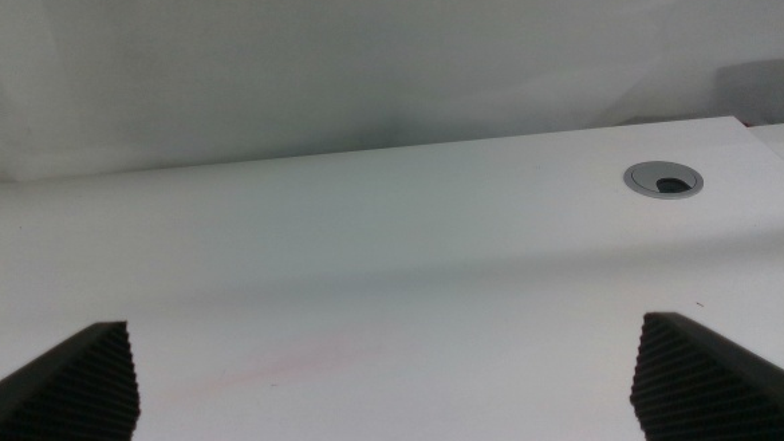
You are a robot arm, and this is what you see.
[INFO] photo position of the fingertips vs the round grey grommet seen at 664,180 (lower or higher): lower
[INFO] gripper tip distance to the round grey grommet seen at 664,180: 42.5 cm
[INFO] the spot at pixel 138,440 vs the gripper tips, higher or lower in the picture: lower
